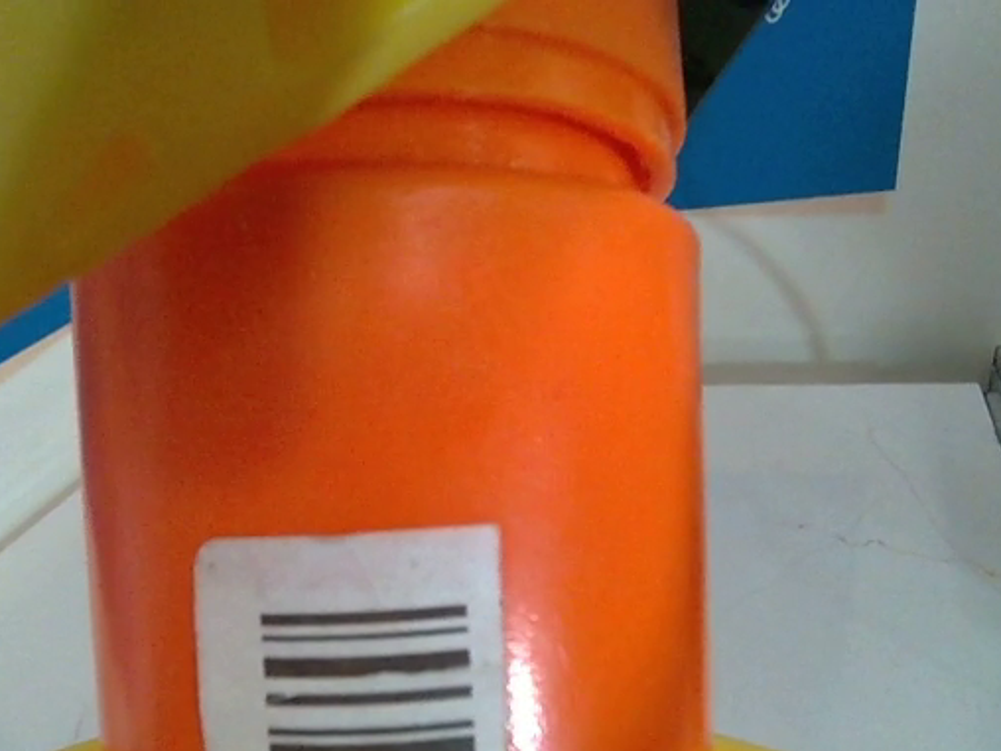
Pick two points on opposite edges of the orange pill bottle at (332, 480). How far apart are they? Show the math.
Actual size: about 4.8 cm
Opposite edges: (86, 487), (702, 470)
Apparent size = sqrt((702 - 86)^2 + (487 - 470)^2) = 616 px
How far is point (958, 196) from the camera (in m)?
0.538
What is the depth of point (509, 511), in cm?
5.2
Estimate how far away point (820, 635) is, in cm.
38.7
